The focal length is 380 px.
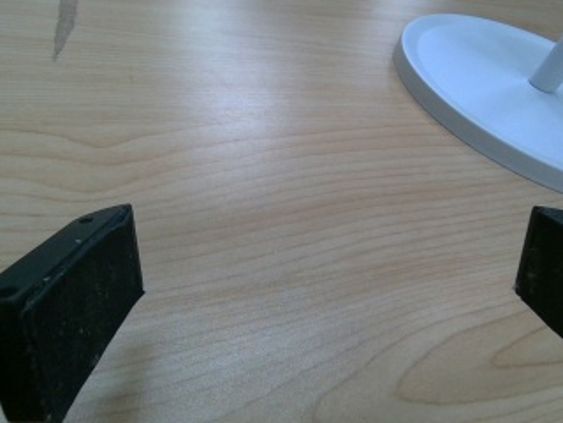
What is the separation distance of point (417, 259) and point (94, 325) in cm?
11.9

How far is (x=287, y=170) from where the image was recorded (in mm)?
169

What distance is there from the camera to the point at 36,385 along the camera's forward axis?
0.06 meters

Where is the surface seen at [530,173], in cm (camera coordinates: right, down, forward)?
(13.3, -2.0, 20.0)

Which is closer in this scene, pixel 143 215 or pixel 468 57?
pixel 143 215

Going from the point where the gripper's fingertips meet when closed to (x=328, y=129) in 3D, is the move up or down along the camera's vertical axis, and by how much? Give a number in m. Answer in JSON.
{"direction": "up", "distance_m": 0.044}

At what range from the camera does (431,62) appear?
24.9cm

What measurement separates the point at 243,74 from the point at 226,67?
11 millimetres

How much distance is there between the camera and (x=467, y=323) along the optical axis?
0.445ft

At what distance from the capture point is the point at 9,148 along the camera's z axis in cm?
14.7

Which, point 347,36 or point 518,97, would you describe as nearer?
point 518,97

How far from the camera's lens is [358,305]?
0.13 m

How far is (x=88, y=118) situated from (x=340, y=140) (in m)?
0.12

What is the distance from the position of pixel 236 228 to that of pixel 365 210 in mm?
56

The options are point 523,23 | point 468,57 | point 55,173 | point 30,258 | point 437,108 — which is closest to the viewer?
point 30,258

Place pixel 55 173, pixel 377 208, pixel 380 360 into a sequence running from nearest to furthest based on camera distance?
pixel 380 360 → pixel 55 173 → pixel 377 208

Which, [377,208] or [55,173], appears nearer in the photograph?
[55,173]

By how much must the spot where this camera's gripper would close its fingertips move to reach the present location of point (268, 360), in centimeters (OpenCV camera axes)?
(-1.6, 4.2, 0.2)

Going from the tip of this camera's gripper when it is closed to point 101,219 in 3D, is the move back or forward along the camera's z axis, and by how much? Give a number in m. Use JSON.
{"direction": "back", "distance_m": 0.032}

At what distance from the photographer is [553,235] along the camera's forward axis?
77mm

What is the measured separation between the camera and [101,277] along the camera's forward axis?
7.4 cm

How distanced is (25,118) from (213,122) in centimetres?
7.7

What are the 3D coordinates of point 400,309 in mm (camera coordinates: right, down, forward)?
(42, 35, 134)

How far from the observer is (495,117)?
21.9 centimetres

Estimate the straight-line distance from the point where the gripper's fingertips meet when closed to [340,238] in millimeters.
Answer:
41

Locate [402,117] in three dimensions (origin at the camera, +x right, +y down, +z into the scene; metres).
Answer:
(0.069, -0.054, 0.217)

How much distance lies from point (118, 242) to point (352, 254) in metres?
0.09
